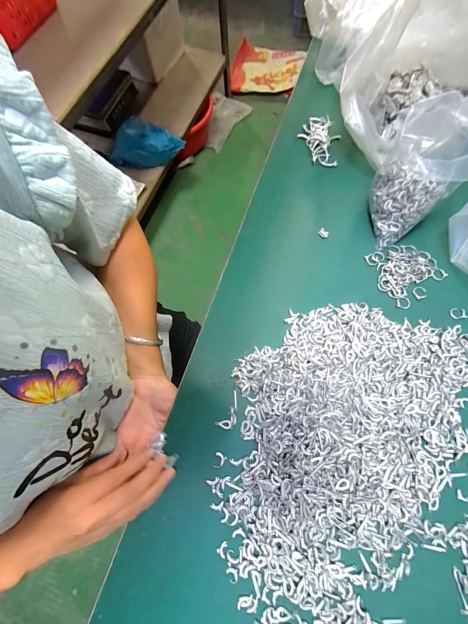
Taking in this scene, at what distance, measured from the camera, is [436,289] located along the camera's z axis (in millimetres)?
346

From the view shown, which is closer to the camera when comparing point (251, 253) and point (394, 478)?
point (394, 478)

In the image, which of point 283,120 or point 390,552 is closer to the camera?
point 390,552

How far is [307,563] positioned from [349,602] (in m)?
0.051

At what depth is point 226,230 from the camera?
1.236 meters

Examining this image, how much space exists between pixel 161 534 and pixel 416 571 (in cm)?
26.0

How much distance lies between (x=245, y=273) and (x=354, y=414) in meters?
0.225

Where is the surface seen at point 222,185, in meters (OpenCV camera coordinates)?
(-0.053, -0.612, 1.346)

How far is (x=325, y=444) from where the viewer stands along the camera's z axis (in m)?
0.255

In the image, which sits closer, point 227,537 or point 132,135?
point 227,537

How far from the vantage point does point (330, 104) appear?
0.460 metres

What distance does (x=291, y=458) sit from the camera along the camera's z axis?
253 mm

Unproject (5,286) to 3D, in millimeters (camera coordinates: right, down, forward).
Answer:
(-129, -13, 150)

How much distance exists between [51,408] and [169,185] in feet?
4.834

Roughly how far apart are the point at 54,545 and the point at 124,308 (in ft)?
0.796

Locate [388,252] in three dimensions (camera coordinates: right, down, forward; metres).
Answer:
(0.217, -0.080, 0.364)

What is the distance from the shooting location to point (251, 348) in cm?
31.6

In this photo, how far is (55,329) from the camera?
0.556 ft

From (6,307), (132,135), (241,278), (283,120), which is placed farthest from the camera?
(132,135)

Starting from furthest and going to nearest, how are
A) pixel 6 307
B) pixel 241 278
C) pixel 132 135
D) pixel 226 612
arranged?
pixel 132 135, pixel 241 278, pixel 226 612, pixel 6 307

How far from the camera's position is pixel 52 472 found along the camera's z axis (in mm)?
188

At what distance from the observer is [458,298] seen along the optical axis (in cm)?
34.2

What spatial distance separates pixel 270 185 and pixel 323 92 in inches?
8.76
